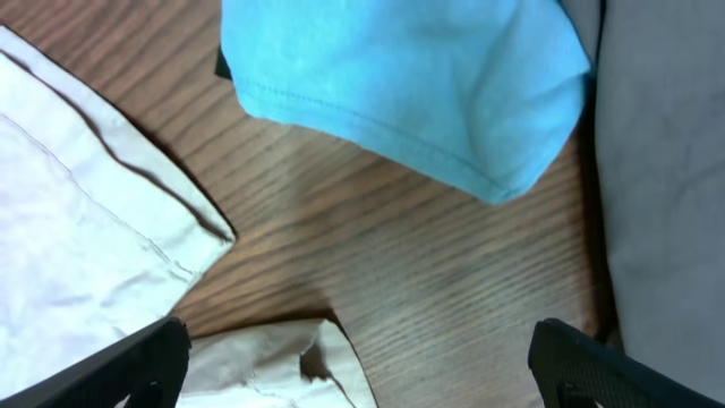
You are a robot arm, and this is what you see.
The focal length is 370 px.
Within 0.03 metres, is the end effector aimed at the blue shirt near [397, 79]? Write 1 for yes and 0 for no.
0
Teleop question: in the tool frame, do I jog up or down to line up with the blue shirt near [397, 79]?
up
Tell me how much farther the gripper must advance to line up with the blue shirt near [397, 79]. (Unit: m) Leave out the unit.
0.091
